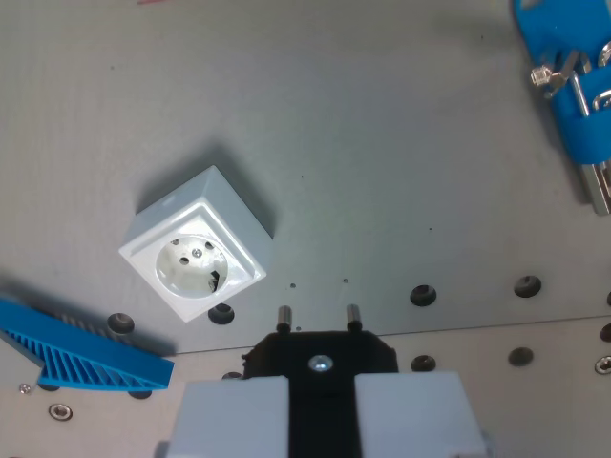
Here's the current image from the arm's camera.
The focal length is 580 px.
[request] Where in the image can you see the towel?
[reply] Can't see any towel.
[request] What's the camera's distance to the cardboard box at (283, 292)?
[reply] No cardboard box visible.
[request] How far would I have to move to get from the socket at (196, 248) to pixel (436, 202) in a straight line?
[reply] 14.7 cm.
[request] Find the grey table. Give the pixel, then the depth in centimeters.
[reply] (382, 143), 34.2 cm
